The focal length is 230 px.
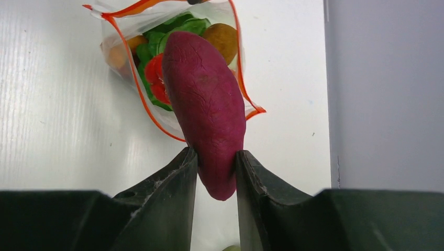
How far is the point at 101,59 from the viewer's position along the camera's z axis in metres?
0.343

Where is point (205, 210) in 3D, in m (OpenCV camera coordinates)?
(-0.027, 0.158, 0.414)

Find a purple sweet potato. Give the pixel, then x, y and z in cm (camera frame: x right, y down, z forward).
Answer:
[207,104], at (-0.7, -1.2, 13.3)

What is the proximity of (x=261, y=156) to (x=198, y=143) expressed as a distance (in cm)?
37.3

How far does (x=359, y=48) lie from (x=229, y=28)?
55.0 centimetres

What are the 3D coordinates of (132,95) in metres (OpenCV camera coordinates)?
(-0.142, -0.046, 0.364)

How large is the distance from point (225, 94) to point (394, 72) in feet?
1.959

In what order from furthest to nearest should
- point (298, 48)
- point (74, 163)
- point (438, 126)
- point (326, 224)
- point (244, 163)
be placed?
point (298, 48), point (438, 126), point (74, 163), point (244, 163), point (326, 224)

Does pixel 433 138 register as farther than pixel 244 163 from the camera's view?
Yes

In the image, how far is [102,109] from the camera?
0.340 metres

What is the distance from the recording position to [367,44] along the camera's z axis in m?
0.603

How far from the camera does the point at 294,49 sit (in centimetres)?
58.1

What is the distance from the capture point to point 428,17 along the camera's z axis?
49.6 centimetres

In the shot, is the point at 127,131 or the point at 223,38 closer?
the point at 223,38

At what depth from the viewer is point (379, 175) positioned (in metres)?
0.551

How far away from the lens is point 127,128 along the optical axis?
0.356m

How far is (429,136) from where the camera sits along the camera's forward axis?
1.557ft

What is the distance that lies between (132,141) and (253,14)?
38.9 cm
